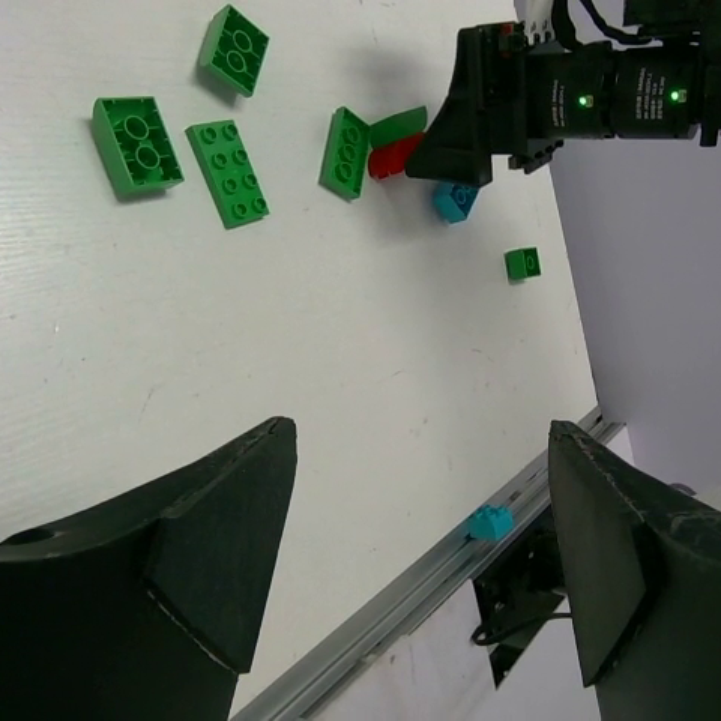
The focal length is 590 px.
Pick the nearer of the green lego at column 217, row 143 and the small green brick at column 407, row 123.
green lego
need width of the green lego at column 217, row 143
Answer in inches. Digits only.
1.3
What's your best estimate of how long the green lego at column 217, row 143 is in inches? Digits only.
2.5
